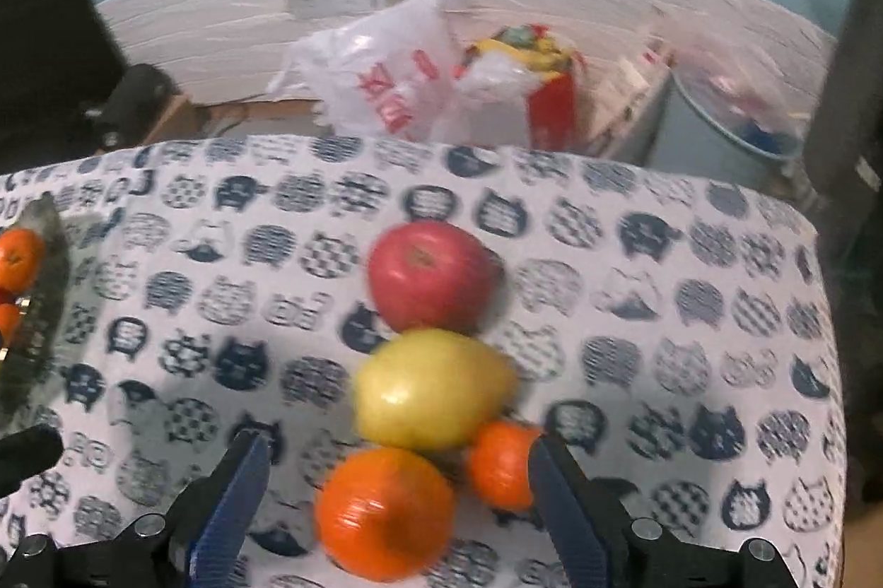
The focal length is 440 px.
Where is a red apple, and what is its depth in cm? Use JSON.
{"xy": [433, 275], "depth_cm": 21.9}
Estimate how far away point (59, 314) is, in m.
0.280
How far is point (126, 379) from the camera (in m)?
0.266
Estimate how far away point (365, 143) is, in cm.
30.1
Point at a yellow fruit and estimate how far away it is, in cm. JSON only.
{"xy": [428, 386], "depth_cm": 19.7}
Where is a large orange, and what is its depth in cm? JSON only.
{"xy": [385, 505], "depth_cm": 17.9}
